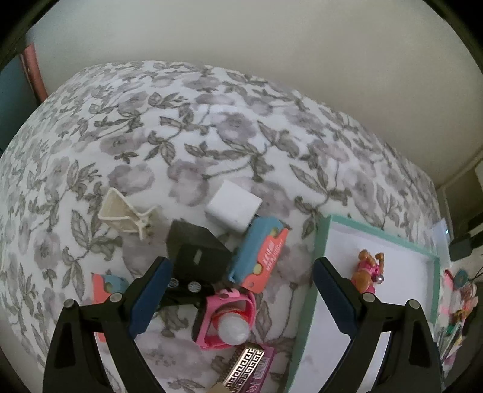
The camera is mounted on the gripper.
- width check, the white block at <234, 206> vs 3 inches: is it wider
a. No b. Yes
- a
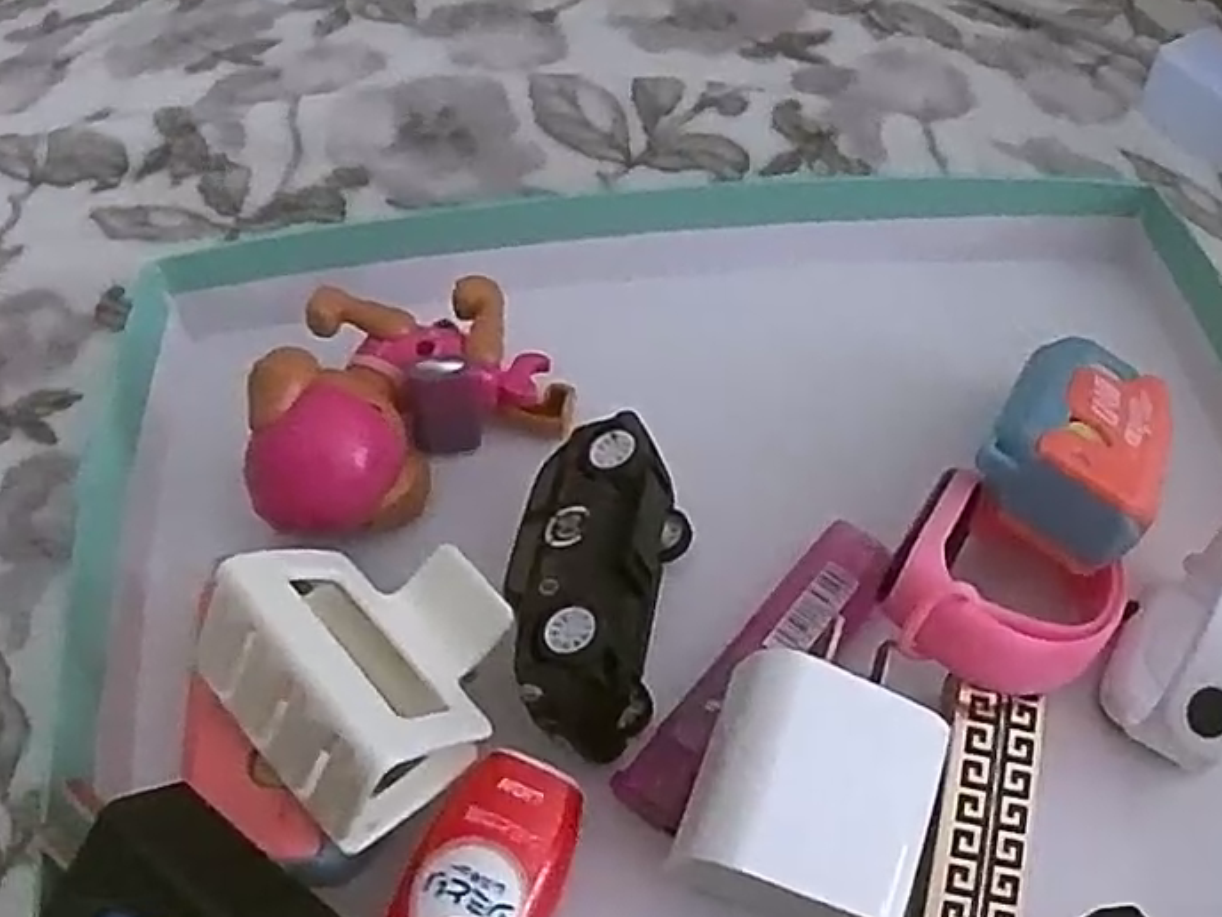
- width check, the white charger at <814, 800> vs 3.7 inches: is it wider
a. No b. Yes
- a
